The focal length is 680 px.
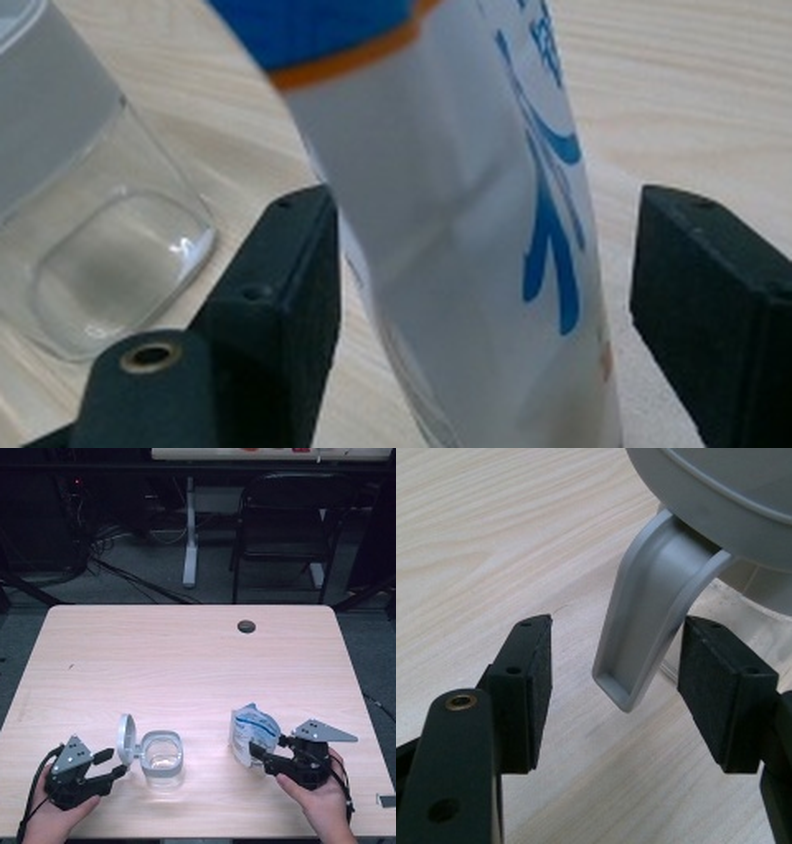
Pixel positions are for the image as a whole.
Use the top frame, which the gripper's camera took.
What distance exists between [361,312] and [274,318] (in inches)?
5.73

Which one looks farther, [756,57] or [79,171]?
[756,57]

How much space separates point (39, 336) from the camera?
0.222 m

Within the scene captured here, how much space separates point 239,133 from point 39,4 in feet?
0.391

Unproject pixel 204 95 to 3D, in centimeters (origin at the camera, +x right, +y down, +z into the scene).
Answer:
(-8.9, -6.1, 32.2)

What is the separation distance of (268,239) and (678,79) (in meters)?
0.202

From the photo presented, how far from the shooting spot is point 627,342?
0.603ft

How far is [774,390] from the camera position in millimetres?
71

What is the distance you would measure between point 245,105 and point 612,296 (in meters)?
0.188

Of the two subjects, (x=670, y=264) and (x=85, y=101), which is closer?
(x=670, y=264)

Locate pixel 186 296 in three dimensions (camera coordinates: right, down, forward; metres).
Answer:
(-0.073, 0.025, 0.242)

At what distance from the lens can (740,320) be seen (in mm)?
73

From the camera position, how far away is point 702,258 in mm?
81

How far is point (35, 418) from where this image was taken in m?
0.228

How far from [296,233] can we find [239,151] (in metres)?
0.208

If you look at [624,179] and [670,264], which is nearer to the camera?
[670,264]

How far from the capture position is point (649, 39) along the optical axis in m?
0.260

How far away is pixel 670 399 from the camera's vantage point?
171 millimetres

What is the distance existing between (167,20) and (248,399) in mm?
350

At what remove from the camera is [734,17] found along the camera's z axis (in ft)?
0.834

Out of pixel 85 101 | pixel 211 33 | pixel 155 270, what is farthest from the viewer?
pixel 211 33

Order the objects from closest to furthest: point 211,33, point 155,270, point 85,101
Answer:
1. point 85,101
2. point 155,270
3. point 211,33

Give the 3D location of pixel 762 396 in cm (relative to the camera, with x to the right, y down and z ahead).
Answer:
(4.0, 1.9, 7.2)
